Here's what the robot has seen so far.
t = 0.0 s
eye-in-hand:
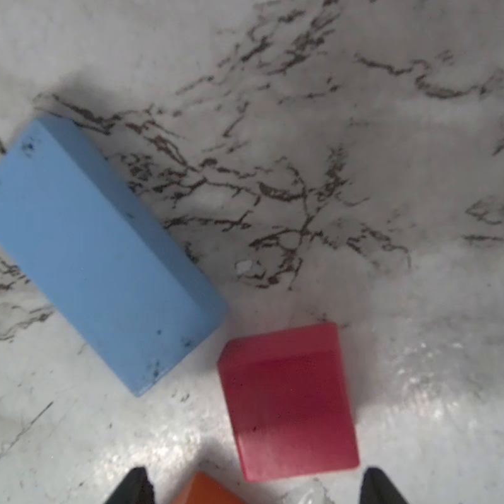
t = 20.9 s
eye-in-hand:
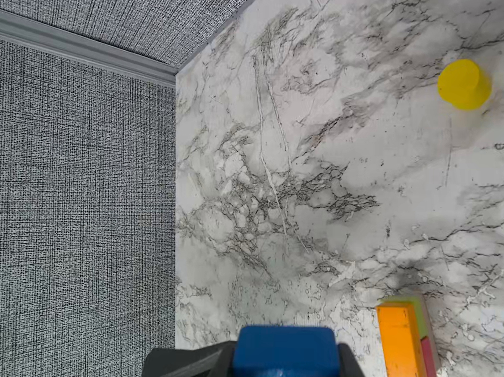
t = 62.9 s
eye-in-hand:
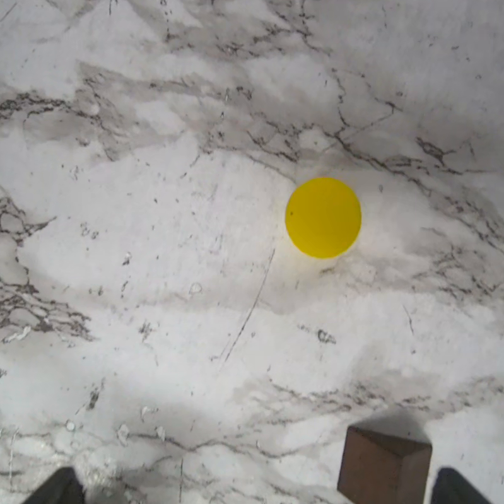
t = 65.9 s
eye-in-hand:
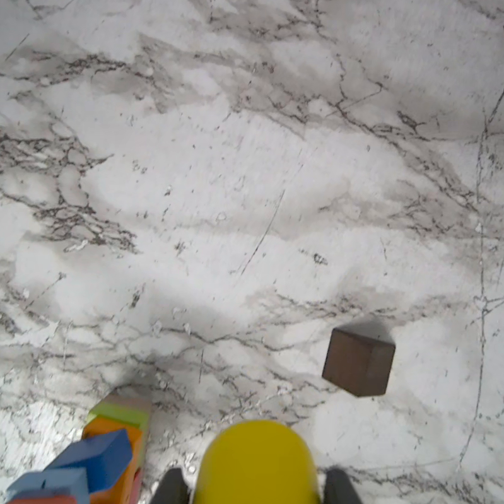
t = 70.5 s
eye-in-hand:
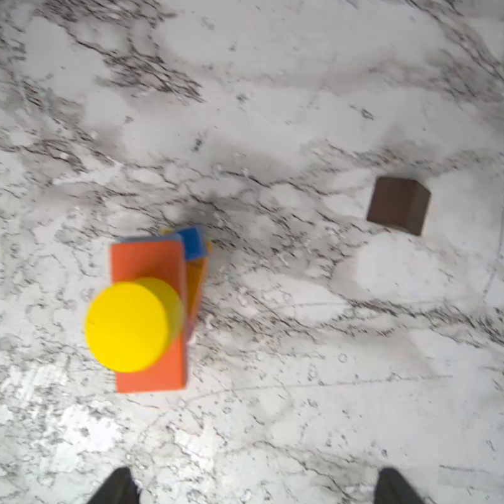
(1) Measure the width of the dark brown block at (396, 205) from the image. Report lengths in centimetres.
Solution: 4 cm
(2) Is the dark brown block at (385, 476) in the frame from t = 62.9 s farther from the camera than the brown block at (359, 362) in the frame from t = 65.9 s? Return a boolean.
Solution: False
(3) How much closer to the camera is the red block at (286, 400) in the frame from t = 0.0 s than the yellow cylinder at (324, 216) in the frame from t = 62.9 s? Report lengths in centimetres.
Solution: 6 cm
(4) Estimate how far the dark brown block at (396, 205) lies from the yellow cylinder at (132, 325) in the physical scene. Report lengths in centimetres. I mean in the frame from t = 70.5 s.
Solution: 19 cm
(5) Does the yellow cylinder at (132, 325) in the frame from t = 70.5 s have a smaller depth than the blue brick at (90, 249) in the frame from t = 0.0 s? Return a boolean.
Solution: False
